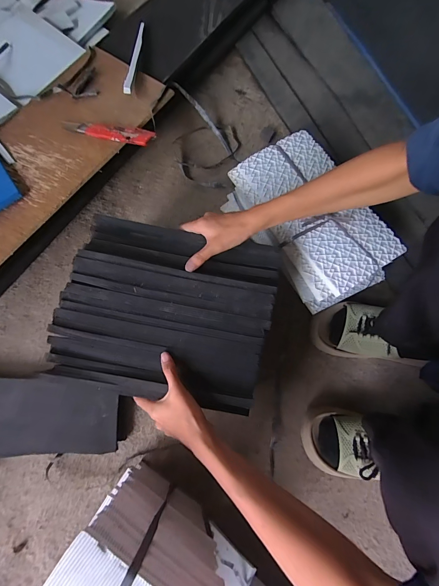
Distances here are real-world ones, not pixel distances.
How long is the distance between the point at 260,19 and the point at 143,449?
100.9 centimetres

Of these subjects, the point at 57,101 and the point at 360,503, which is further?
the point at 57,101

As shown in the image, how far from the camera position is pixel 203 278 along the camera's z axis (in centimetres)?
40.5

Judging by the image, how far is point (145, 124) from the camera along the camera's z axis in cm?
58.7

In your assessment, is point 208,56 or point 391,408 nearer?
point 391,408

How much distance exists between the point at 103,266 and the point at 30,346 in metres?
0.27

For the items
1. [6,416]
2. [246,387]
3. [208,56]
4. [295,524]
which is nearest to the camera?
[295,524]

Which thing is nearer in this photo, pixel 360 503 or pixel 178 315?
pixel 178 315

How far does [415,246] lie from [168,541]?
65.5 centimetres

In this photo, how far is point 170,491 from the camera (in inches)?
18.36

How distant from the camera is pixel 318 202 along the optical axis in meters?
0.37

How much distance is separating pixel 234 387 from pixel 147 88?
600 mm

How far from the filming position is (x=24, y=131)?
1.872 feet

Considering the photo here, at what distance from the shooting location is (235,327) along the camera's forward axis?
0.40 m

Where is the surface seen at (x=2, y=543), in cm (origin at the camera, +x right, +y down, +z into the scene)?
(-34.6, 39.8, 46.9)

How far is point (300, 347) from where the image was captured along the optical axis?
0.55 metres

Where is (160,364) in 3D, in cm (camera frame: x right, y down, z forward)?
(-7.7, 9.4, 38.8)

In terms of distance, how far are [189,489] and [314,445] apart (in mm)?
219

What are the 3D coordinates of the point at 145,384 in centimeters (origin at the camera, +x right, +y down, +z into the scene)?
(-9.6, 11.8, 38.3)

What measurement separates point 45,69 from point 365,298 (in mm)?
827

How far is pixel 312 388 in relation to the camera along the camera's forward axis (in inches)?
21.44

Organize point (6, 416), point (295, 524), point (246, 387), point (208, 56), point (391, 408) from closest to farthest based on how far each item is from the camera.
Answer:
point (295, 524), point (246, 387), point (6, 416), point (391, 408), point (208, 56)

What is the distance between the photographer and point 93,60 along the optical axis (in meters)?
0.63
